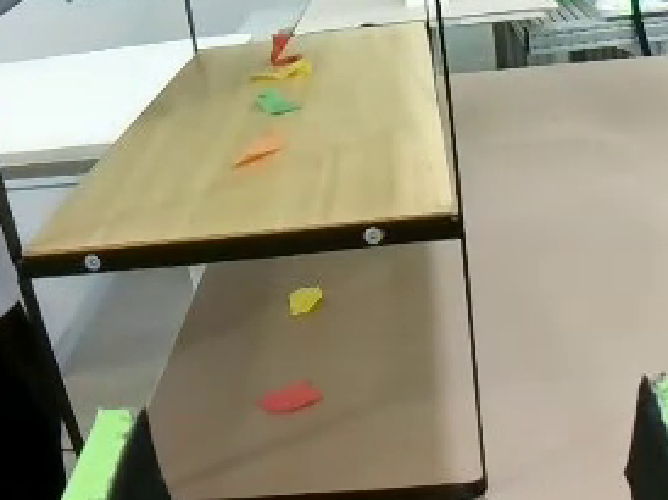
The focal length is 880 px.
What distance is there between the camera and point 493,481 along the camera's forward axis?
0.45 meters

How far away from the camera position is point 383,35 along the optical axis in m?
0.68

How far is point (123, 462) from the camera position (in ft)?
0.42

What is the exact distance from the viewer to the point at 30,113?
1274 millimetres

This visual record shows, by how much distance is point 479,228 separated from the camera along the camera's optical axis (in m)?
0.72

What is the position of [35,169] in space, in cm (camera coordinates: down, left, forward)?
(-10.0, 39.0, 111.0)

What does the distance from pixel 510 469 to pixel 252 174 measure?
205 mm

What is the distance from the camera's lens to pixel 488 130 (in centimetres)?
93.0

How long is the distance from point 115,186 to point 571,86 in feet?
2.38

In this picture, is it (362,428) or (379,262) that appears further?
(379,262)

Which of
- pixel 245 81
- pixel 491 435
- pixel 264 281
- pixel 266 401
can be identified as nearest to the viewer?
pixel 491 435

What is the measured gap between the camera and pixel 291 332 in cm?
61.1

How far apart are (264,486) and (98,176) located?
0.621ft

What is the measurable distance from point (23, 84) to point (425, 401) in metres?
1.18

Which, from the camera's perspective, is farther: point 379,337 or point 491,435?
point 379,337

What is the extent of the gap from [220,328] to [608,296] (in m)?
0.27

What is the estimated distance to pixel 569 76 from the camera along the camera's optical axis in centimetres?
107.4

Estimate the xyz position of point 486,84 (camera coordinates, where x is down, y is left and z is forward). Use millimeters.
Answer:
(-204, -191, 1078)

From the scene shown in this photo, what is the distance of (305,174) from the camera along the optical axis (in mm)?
428

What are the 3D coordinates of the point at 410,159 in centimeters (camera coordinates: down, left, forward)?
(-4.4, -3.7, 42.8)

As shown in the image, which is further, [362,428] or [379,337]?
[379,337]

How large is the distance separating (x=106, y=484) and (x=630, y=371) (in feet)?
1.47

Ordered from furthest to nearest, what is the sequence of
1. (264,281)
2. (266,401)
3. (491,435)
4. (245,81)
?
(264,281)
(245,81)
(266,401)
(491,435)
